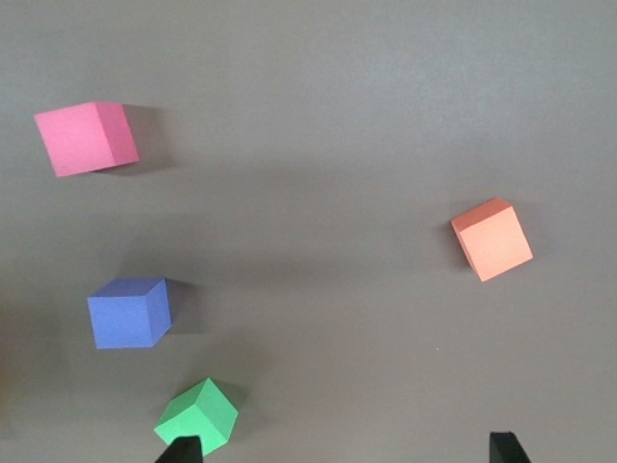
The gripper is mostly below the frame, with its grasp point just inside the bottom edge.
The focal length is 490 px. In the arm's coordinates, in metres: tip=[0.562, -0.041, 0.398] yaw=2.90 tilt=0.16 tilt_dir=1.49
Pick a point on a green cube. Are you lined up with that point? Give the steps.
Green cube: at (201, 413)
Where the gripper would land: (356, 221)
Gap right in the picture ≈ -0.177 m
Gap up in the picture ≈ -0.204 m
Picture right, in the arm's axes = (cos(yaw), sin(yaw)) = (cos(2.90), sin(2.90)) = (-0.971, 0.239)
Picture up, in the arm's axes = (-sin(yaw), cos(yaw)) = (-0.239, -0.971)
Move = gap right · picture right + gap up · picture up = -0.177 · (-0.971, 0.239) + (-0.204) · (-0.239, -0.971) = (0.221, 0.156) m
New position = tip + move = (0.562, -0.041) + (0.221, 0.156) = (0.783, 0.115) m
Length of the move = √(0.221² + 0.156²) = 0.271 m
Lined up (within 0.02 m)? 0.271 ≥ 0.02, so no
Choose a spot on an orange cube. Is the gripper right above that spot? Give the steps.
Orange cube: at (489, 230)
Where the gripper would land: (356, 221)
Gap right in the picture ≈ 0.137 m
Gap up in the picture ≈ -0.001 m
Picture right, in the arm's axes = (cos(yaw), sin(yaw)) = (cos(2.90), sin(2.90)) = (-0.971, 0.239)
Picture up, in the arm's axes = (-sin(yaw), cos(yaw)) = (-0.239, -0.971)
Move = gap right · picture right + gap up · picture up = 0.137 · (-0.971, 0.239) + (-0.001) · (-0.239, -0.971) = (-0.133, 0.034) m
New position = tip + move = (0.562, -0.041) + (-0.133, 0.034) = (0.429, -0.007) m
Length of the move = √((-0.133)² + 0.034²) = 0.137 m
Lined up (within 0.02 m)? 0.137 ≥ 0.02, so no
